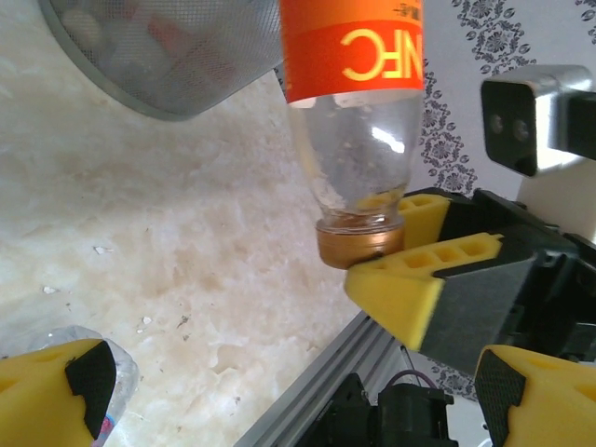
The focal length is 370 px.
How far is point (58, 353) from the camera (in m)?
0.082
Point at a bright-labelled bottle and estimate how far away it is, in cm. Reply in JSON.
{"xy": [352, 51], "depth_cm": 12.8}
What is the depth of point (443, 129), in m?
0.625
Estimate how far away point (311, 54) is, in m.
0.133
